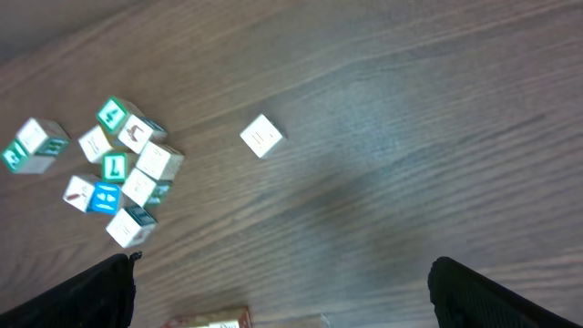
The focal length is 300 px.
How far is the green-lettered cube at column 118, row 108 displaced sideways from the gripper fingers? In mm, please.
For the green-lettered cube at column 118, row 108: 180 mm to the left.

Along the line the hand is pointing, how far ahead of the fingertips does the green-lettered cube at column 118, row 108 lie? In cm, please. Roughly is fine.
Approximately 23 cm.

